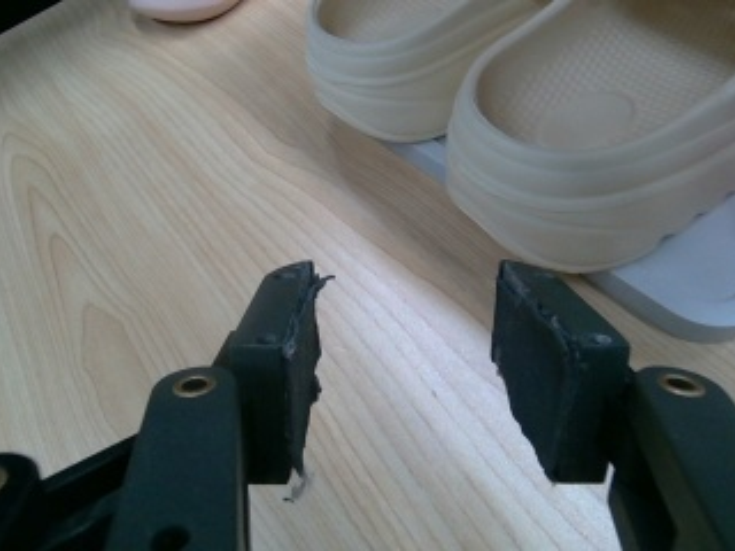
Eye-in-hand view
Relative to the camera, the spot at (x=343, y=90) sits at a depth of 215 mm.
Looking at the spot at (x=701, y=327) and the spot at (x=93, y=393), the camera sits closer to the spot at (x=701, y=327).
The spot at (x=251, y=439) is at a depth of 76 mm.
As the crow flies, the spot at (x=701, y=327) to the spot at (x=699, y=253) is 30 mm.
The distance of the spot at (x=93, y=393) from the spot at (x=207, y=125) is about 162 mm.
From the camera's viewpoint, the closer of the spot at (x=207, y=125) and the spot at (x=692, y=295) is the spot at (x=692, y=295).
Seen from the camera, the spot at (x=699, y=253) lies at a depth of 180 mm.
